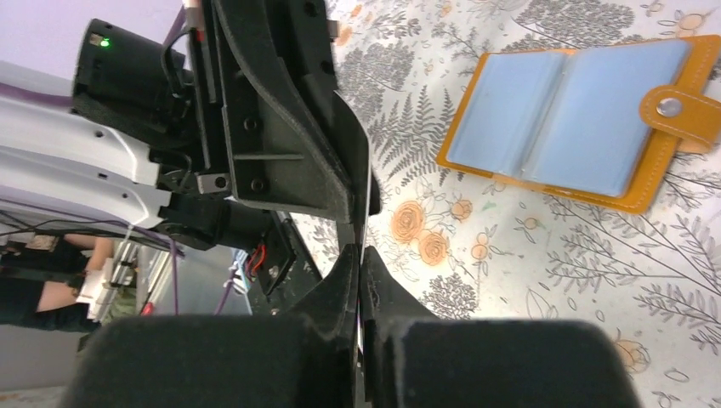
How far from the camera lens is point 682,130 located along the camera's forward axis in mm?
178

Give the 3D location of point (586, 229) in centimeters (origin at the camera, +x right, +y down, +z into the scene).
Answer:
(13.5, 1.3, 22.2)

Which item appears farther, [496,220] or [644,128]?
[496,220]

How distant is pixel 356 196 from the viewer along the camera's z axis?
0.445ft

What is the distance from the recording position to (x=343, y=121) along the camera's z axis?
154 millimetres

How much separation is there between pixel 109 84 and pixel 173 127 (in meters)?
0.055

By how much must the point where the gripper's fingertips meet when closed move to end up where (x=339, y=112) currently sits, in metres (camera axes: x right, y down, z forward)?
(-0.010, -0.059, 0.008)

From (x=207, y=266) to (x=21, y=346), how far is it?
6.295 ft

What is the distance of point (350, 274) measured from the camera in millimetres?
107

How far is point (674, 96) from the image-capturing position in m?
0.178

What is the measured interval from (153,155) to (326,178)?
21.2cm

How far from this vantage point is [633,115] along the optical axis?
0.677 ft

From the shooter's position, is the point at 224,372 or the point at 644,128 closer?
the point at 224,372

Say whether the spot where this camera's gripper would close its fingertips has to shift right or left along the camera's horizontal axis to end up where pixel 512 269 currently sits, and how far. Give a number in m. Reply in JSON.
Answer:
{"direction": "right", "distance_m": 0.101}

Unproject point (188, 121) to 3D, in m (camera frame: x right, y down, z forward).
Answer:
(-0.131, -0.064, 0.272)

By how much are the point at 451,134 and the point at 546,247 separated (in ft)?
0.405

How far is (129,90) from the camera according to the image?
0.223 m

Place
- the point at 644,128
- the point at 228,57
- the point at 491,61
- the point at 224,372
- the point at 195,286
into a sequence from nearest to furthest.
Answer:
1. the point at 224,372
2. the point at 228,57
3. the point at 644,128
4. the point at 491,61
5. the point at 195,286

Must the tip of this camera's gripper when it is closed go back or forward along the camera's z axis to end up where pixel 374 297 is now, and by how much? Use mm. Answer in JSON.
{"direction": "back", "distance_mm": 60}

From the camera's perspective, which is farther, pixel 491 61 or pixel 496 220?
pixel 491 61

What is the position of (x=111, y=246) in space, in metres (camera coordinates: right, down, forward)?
(-0.928, 0.139, 1.340)

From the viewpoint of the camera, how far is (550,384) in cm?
3.1

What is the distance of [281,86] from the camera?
156 mm

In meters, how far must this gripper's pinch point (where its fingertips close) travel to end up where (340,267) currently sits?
0.035

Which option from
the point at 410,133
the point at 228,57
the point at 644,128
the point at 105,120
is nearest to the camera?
the point at 228,57

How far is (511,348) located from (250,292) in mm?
510

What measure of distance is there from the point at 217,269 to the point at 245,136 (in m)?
0.510
